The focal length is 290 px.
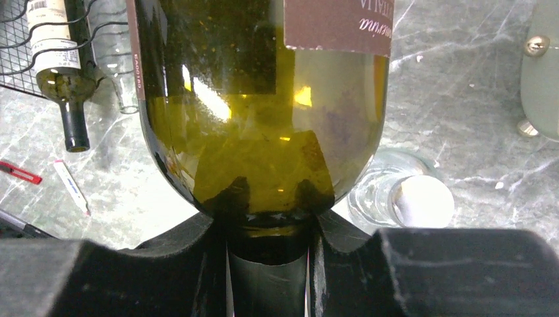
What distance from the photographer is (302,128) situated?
0.238 ft

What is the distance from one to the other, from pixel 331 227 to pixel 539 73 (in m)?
0.36

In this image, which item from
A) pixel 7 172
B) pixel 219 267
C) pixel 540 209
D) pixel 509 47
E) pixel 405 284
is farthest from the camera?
pixel 7 172

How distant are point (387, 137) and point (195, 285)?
0.36m

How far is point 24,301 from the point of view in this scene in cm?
3.0

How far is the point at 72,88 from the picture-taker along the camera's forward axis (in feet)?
1.40

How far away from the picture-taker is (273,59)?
0.07 meters

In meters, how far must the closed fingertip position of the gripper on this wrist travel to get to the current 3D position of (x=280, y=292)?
0.06

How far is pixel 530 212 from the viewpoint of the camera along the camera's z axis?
0.35 meters

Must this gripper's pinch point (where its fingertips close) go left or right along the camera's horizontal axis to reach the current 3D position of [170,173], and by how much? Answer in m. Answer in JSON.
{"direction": "left", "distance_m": 0.029}

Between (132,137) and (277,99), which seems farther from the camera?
(132,137)

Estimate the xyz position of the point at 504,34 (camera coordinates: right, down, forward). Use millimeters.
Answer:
(292, -162, 375)

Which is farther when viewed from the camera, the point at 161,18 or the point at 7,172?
the point at 7,172

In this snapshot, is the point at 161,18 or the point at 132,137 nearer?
the point at 161,18

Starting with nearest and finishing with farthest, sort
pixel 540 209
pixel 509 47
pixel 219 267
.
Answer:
pixel 219 267
pixel 540 209
pixel 509 47

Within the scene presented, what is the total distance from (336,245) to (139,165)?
458mm

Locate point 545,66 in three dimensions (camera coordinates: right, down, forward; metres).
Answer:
(0.280, -0.097, 0.303)

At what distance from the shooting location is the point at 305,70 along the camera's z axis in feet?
0.22

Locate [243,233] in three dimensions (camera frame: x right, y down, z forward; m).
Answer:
(-0.014, 0.025, 0.094)

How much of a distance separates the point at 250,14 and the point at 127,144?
47.3 cm

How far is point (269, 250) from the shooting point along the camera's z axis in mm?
96

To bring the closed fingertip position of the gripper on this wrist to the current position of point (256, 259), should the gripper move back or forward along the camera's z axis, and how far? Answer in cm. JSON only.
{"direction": "back", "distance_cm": 5.1}

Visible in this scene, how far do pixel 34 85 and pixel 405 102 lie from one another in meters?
0.64

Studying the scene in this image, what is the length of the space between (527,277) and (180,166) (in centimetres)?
7.7

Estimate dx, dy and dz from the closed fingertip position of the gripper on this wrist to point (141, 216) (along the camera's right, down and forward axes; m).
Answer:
(-0.220, 0.074, 0.299)

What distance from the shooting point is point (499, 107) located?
0.37 meters

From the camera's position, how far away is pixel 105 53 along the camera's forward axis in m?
0.48
